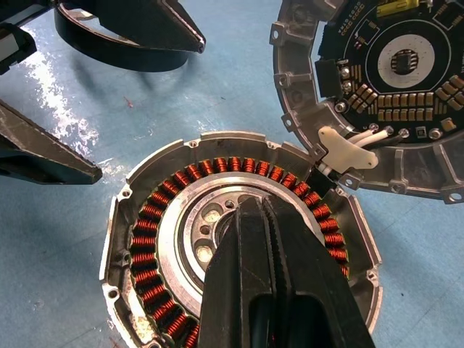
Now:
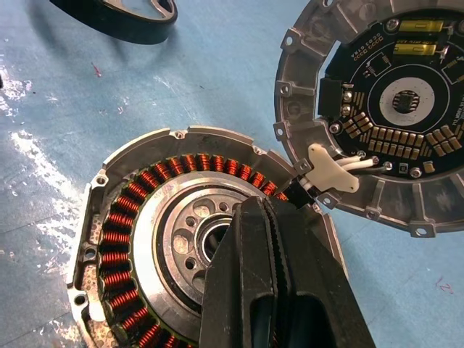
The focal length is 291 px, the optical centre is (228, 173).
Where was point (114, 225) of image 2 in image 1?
[141, 230]
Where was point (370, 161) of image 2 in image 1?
[384, 132]
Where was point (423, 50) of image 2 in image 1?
[407, 4]
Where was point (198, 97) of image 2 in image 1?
[220, 107]
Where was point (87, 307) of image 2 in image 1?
[122, 302]
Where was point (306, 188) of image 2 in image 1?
[326, 174]
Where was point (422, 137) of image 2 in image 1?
[431, 94]
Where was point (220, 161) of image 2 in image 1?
[236, 161]
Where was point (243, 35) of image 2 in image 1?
[260, 40]
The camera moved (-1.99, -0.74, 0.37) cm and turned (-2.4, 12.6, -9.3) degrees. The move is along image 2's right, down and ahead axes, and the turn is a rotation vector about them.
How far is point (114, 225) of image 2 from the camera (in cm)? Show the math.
In image 1: (141, 230)
Lens distortion: small
Without the rotation = (141, 230) rotated by (2.4, -12.6, 9.3) degrees = (58, 201)
Parallax in x = 58 - 114 = -56 px
Pixels from centre = 58 - 228 = -170 px
Depth = (focal length · move right - pixels from centre · move ahead) / parallax = (291 · (-1.99) - (-170) · 0.37) / (-56) = (-579.09 - (-62.9)) / (-56) = -516.19 / (-56) = 9.2 cm
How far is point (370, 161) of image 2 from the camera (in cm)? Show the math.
In image 1: (384, 132)
Lens distortion: small
Without the rotation = (384, 132) rotated by (2.4, -12.6, 9.3) degrees = (315, 142)
Parallax in x = 315 - 370 = -55 px
Pixels from centre = 315 - 228 = 87 px
Depth = (focal length · move right - pixels from centre · move ahead) / parallax = (291 · (-1.99) - 87 · 0.37) / (-55) = (-579.09 - 32.19) / (-55) = -611.28 / (-55) = 11.1 cm
